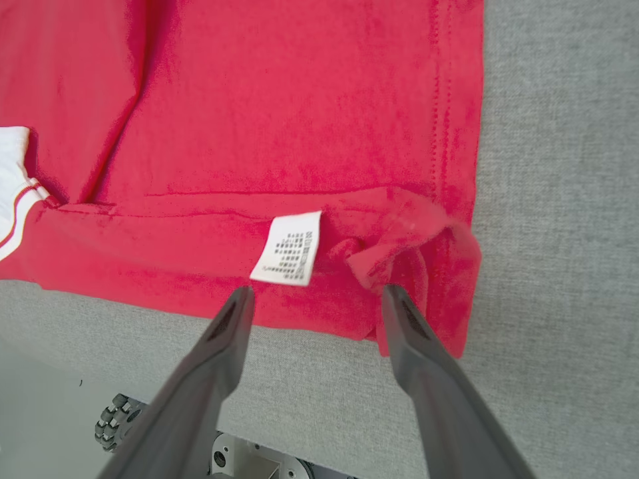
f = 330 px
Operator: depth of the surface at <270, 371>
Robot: Approximately 17.5 centimeters
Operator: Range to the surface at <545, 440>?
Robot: Approximately 13.1 centimeters
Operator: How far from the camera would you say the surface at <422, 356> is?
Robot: Approximately 7.6 centimeters
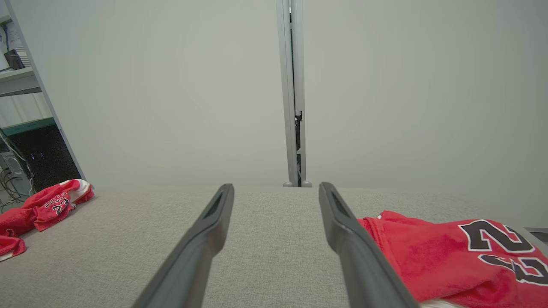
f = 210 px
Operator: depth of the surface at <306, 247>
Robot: Approximately 30.5 centimeters
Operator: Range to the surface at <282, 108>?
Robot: Approximately 71.3 centimeters
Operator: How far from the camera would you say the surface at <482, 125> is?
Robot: Approximately 61.1 centimeters
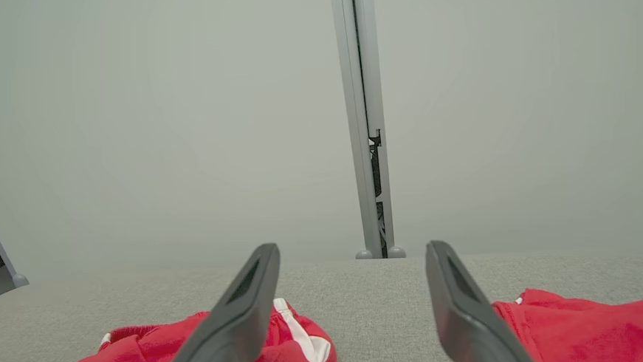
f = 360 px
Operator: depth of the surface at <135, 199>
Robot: Approximately 87.2 centimeters
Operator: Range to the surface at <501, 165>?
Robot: Approximately 68.9 centimeters
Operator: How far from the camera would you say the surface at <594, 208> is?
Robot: Approximately 67.0 centimeters
